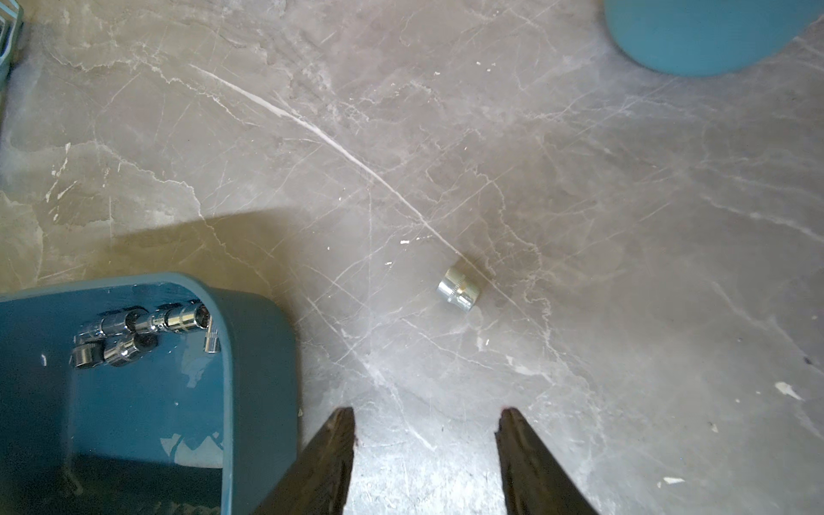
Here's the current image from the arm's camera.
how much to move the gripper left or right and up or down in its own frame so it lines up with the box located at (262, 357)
Left 90 mm / down 34 mm.
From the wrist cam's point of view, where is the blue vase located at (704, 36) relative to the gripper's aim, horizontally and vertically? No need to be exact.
Right 140 mm / up 116 mm.
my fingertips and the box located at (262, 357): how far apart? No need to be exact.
115 mm.
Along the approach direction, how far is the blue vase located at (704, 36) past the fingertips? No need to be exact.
111 mm.
